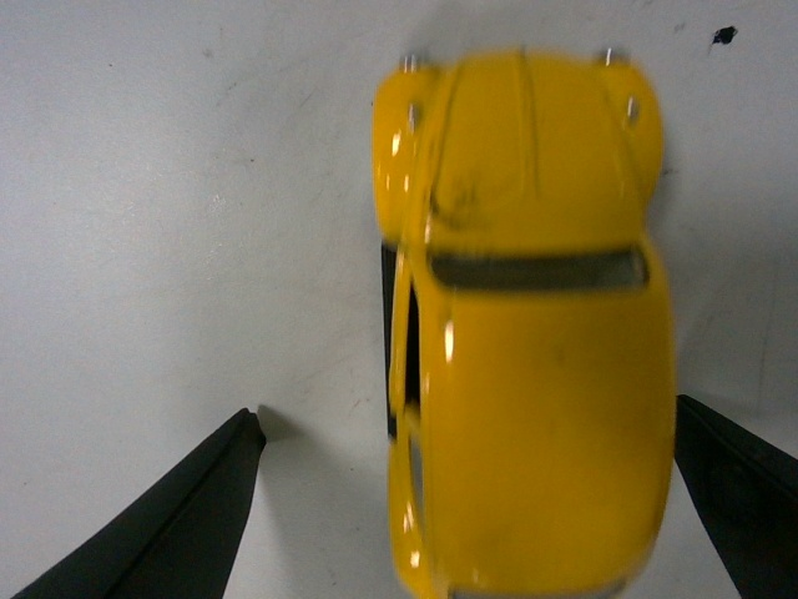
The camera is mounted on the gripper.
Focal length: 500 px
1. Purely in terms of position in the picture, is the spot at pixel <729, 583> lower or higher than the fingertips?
lower
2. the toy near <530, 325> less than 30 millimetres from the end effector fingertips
no
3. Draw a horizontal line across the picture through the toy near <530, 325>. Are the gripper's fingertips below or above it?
below
